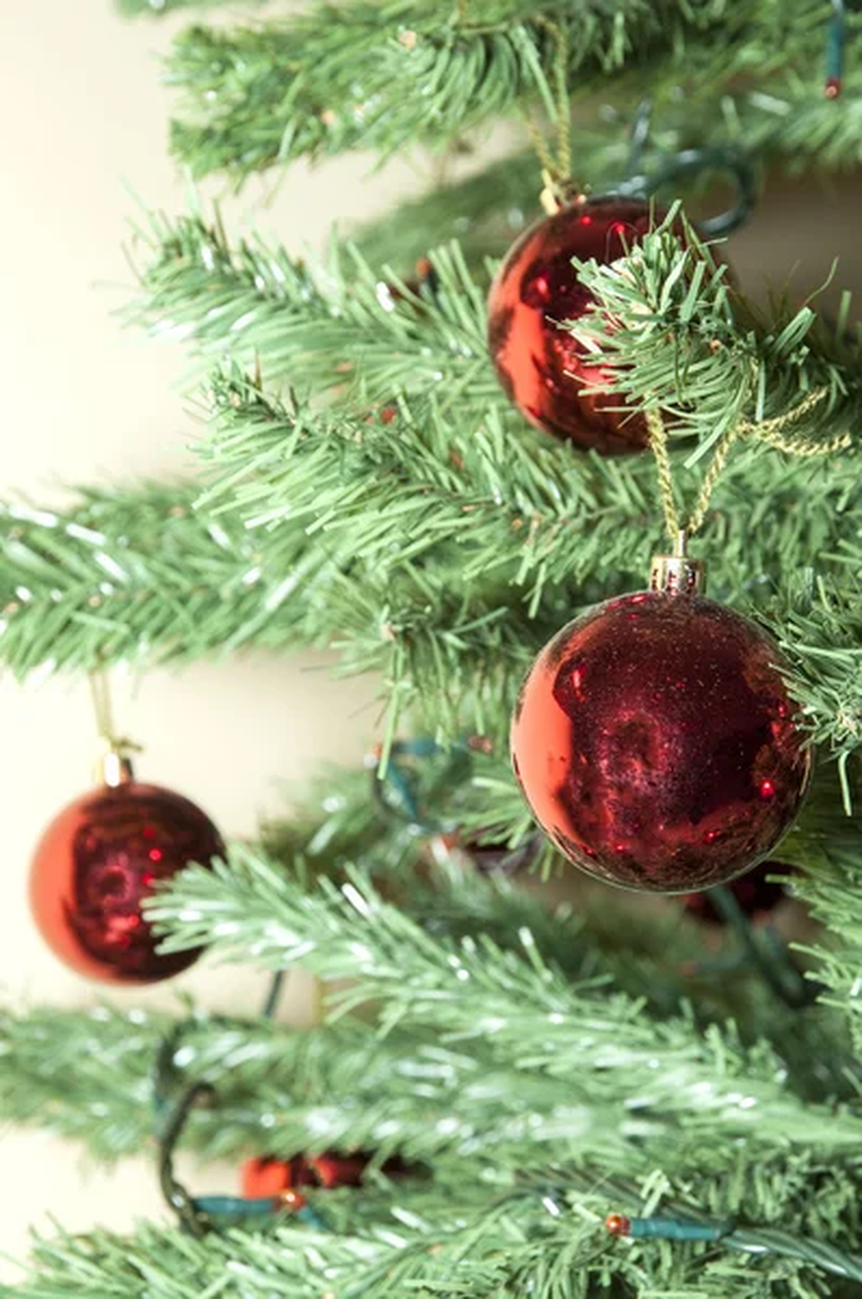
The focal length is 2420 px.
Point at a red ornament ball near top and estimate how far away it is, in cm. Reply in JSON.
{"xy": [659, 741], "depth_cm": 48.0}
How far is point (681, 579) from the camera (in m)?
0.505
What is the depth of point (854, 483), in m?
0.556
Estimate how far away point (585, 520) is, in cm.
56.5
